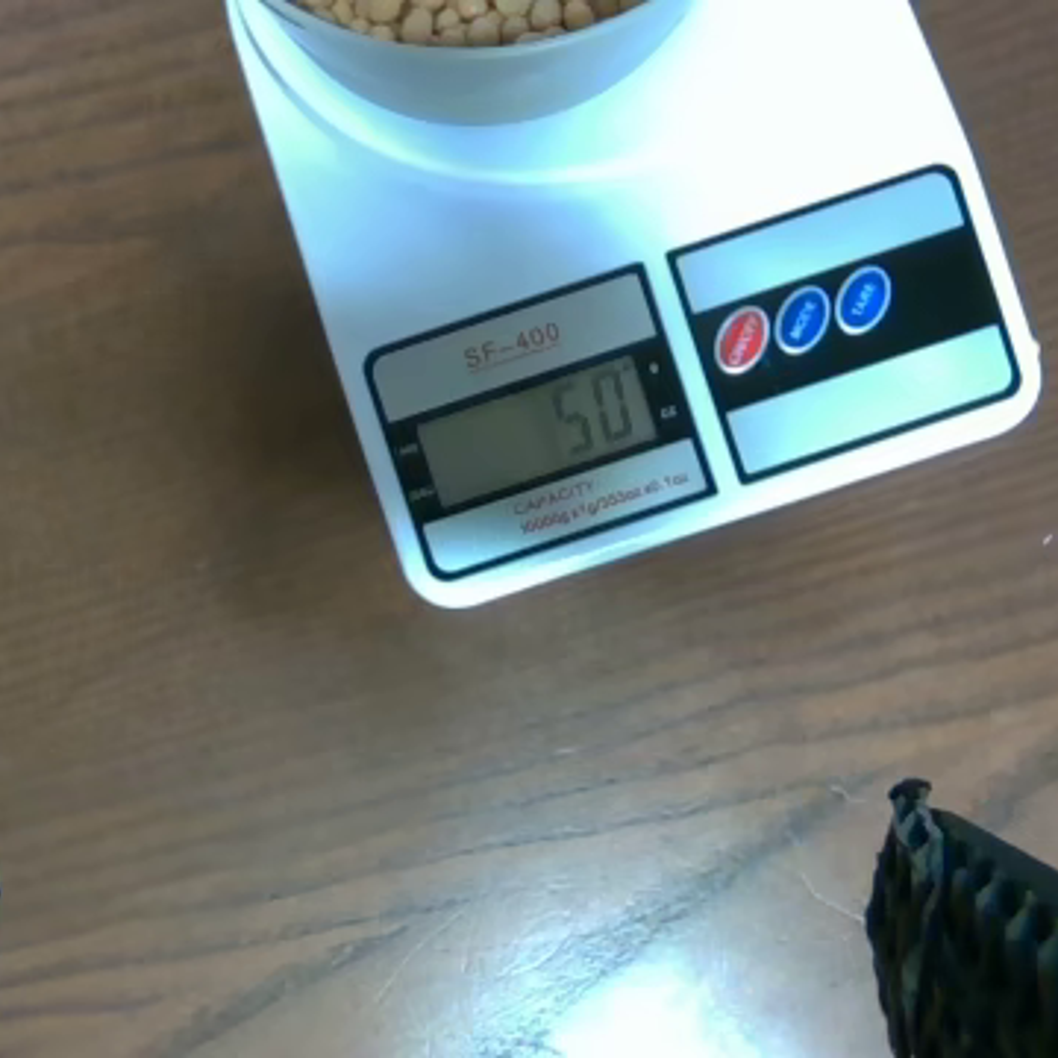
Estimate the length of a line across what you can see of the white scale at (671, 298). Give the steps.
True span ≈ 15.0 cm
Edge pixels: (322, 312), (952, 112)
Apparent span = √((952 - 322)² + (312 - 112)²) = 661 px
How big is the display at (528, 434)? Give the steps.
True span ≈ 5.1 cm
Edge pixels: (431, 468), (645, 395)
Apparent span = √((645 - 431)² + (468 - 395)²) = 226 px
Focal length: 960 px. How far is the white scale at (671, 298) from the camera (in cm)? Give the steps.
Depth = focal length × true span / apparent span = 960 × 15.0 / 661 = 21.8 cm
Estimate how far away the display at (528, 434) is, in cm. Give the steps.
Depth = focal length × true span / apparent span = 960 × 5.1 / 226 = 21.7 cm
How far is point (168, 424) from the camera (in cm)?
24.2
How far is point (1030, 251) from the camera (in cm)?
23.2
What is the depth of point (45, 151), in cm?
25.3
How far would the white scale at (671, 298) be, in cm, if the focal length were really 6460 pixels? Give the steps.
Depth = focal length × true span / apparent span = 6460 × 15.0 / 661 = 146.6 cm
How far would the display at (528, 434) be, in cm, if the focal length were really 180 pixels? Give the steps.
Depth = focal length × true span / apparent span = 180 × 5.1 / 226 = 4.1 cm
